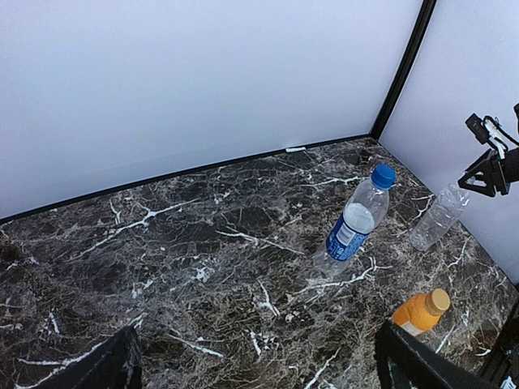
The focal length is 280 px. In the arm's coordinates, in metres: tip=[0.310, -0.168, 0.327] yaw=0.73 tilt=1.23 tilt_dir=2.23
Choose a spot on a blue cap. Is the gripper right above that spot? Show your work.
Blue cap: at (383, 176)
Spot straight below the gripper: below the image
Gap right in the image ≈ 0.178 m
Gap up in the image ≈ 0.224 m
Image right, in the arm's axes = (cos(yaw), sin(yaw)) = (cos(0.73), sin(0.73)) = (0.745, 0.667)
Image up, in the arm's axes = (-sin(yaw), cos(yaw)) = (-0.667, 0.745)
Move = gap right × image right + gap up × image up = 0.178 × (0.745, 0.667) + 0.224 × (-0.667, 0.745) = (-0.017, 0.286) m
Target = tip + move = (0.310, -0.168) + (-0.017, 0.286) = (0.293, 0.118) m
Distance to move = √((-0.017)² + 0.286²) = 0.287 m
Lined up (within 0.02 m)? 0.287 ≥ 0.02, so no
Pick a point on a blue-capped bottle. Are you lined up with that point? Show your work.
Blue-capped bottle: at (366, 207)
Spot straight below the gripper: below the image
Gap right in the image ≈ 0.173 m
Gap up in the image ≈ 0.214 m
Image right, in the arm's axes = (cos(yaw), sin(yaw)) = (cos(0.73), sin(0.73)) = (0.745, 0.667)
Image up, in the arm's axes = (-sin(yaw), cos(yaw)) = (-0.667, 0.745)
Move = gap right × image right + gap up × image up = 0.173 × (0.745, 0.667) + 0.214 × (-0.667, 0.745) = (-0.014, 0.275) m
Target = tip + move = (0.310, -0.168) + (-0.014, 0.275) = (0.296, 0.107) m
Distance to move = √((-0.014)² + 0.275²) = 0.275 m
Lined up (within 0.02 m)? 0.275 ≥ 0.02, so no
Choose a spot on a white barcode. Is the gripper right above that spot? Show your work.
White barcode: at (345, 234)
Spot straight below the gripper: below the image
Gap right in the image ≈ 0.166 m
Gap up in the image ≈ 0.215 m
Image right, in the arm's axes = (cos(yaw), sin(yaw)) = (cos(0.73), sin(0.73)) = (0.745, 0.667)
Image up, in the arm's axes = (-sin(yaw), cos(yaw)) = (-0.667, 0.745)
Move = gap right × image right + gap up × image up = 0.166 × (0.745, 0.667) + 0.215 × (-0.667, 0.745) = (-0.020, 0.271) m
Target = tip + move = (0.310, -0.168) + (-0.020, 0.271) = (0.290, 0.103) m
Distance to move = √((-0.020)² + 0.271²) = 0.272 m
Lined up (within 0.02 m)? 0.272 ≥ 0.02, so no
